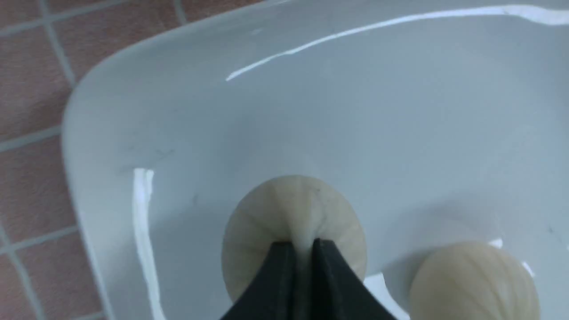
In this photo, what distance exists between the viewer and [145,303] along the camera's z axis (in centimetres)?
17.2

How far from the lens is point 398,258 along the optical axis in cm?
18.7

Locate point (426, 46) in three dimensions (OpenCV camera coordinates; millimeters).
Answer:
(60, -51, 173)

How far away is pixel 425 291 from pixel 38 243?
6.56 inches

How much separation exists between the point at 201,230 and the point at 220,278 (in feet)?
0.076

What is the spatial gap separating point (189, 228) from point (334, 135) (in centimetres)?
7.4

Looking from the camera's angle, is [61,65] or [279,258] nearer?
[279,258]

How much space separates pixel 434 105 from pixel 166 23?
0.119m

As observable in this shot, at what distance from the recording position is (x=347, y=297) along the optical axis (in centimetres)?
8.4

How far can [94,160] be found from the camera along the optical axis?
162 millimetres

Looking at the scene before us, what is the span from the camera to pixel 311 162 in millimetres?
174

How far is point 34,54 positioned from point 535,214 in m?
0.231

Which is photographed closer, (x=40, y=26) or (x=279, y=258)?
(x=279, y=258)

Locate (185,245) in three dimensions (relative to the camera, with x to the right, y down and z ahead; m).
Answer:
(-0.043, 0.034, 0.171)

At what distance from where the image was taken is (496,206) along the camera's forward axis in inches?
7.49

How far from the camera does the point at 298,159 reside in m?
0.173

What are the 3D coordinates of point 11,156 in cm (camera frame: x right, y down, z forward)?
(-11.0, -0.3, 16.1)

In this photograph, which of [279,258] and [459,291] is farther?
[459,291]

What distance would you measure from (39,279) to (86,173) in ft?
0.166

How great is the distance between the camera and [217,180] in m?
0.169

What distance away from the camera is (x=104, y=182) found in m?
0.163
